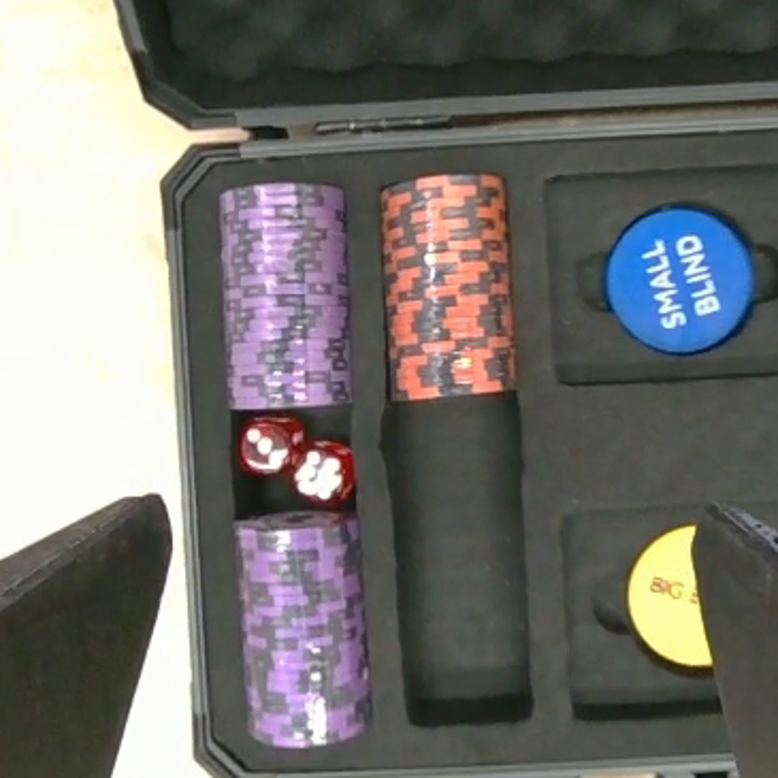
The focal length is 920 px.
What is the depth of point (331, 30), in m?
0.284
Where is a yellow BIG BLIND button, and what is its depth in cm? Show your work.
Pixel: (670, 597)
Endpoints: (656, 536), (673, 667)
Size in the image = √((673 − 656)² + (667 − 536)²) = 132 px
Physical size ≈ 4.5 cm
Distance from the camera = focal length × physical size ÷ size in the image = 920 × 4.5 ÷ 132 = 31.4 cm
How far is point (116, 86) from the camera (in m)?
0.344
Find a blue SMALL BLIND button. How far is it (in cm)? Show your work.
Pixel: (674, 284)
Endpoints: (606, 281), (755, 281)
Size in the image = 755 − 606 = 149 px
Physical size ≈ 5.0 cm
Distance from the camera = focal length × physical size ÷ size in the image = 920 × 5.0 ÷ 149 = 30.9 cm
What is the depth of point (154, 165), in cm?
34.4
